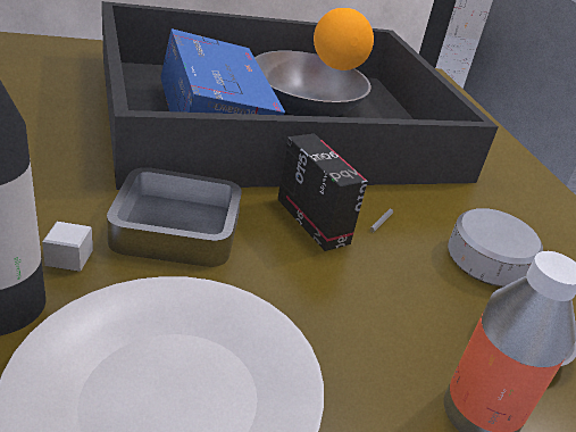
> Distance of the can at x=493, y=246 relative to the bottle at x=515, y=351?
19.4 cm
> Tell me how far it is between the plate at x=159, y=396 and the bowl at x=311, y=84.
52.9 cm
> I'd like the distance from the camera to the bottle at x=515, y=351.
33.7 cm
> From the viewpoint of this shot, is the can at x=493, y=246 under 90 cm away? (Y/N)
Y
> How far off is the plate at x=159, y=396 from whoever took this picture?
38.0 cm
> What's the z-distance of the bowl at x=311, y=84 from the camera?
80.5 cm
